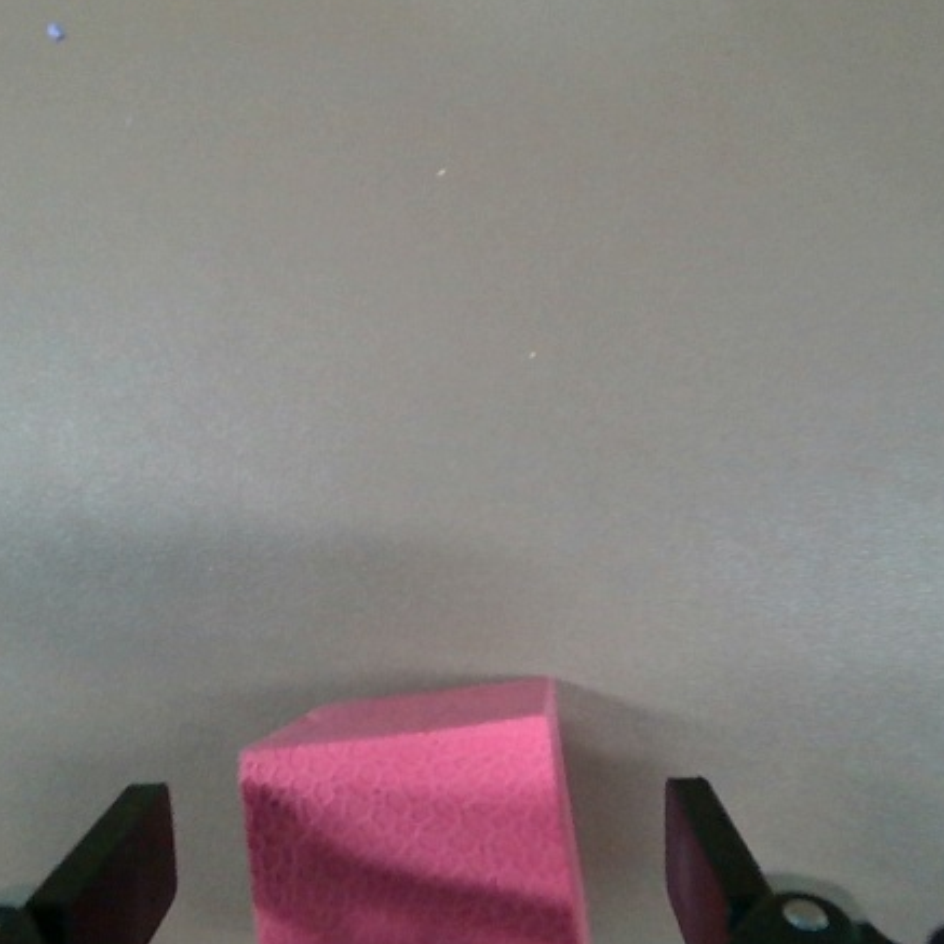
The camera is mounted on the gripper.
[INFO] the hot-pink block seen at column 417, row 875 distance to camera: 6 inches.
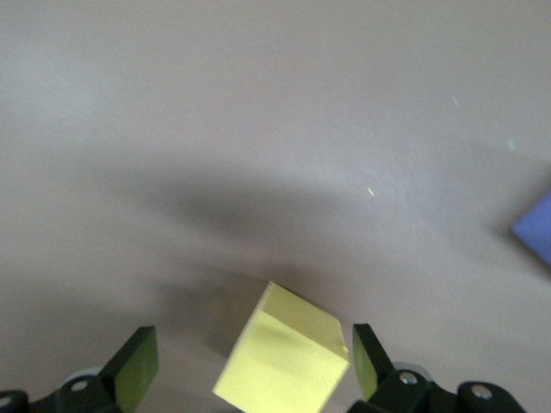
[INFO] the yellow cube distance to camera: 8 inches.
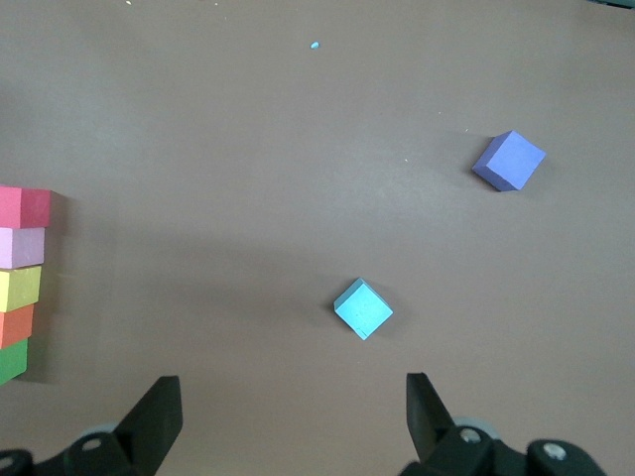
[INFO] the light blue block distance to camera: 22 inches.
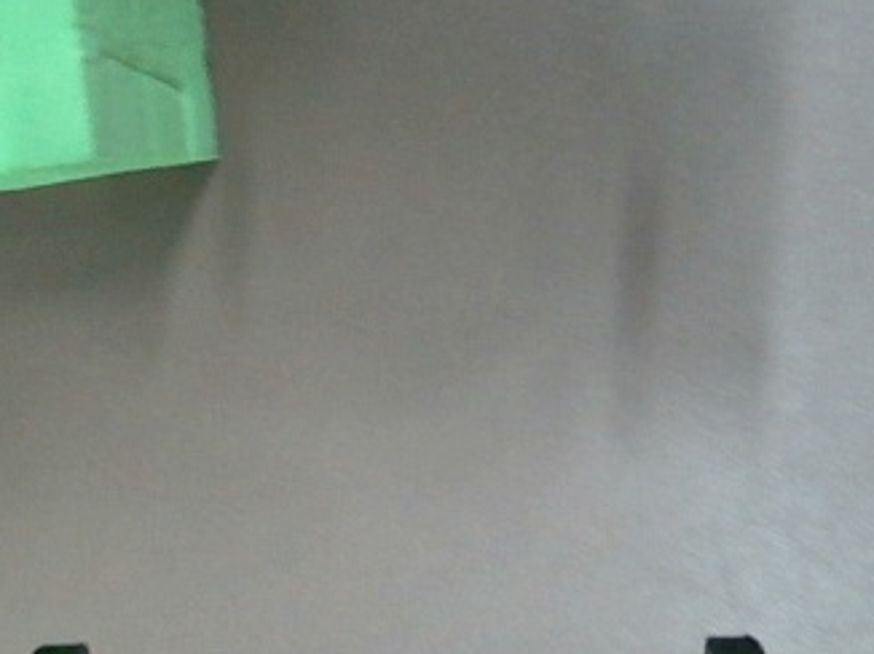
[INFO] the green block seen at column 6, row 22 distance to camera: 8 inches.
